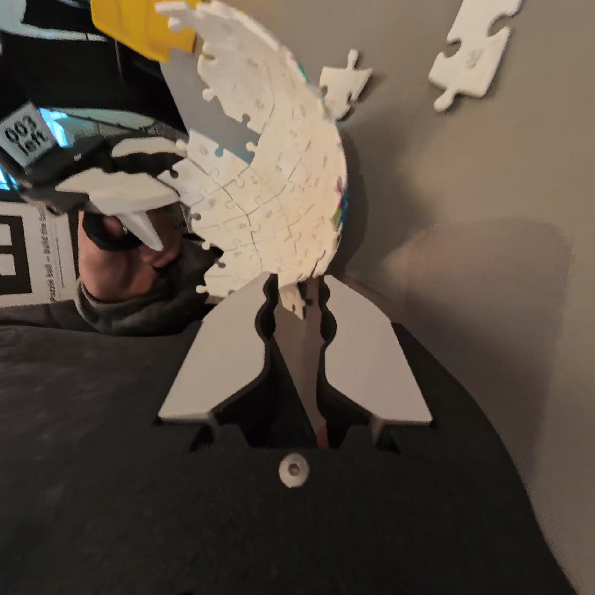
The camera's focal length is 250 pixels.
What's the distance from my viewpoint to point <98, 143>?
7.9 inches

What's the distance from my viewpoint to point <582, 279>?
2.9 inches

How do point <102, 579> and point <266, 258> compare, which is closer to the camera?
Point <102, 579>

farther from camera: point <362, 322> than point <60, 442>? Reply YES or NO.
NO

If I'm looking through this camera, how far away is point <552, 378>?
3.2 inches

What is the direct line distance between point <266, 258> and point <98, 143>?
6.9 inches

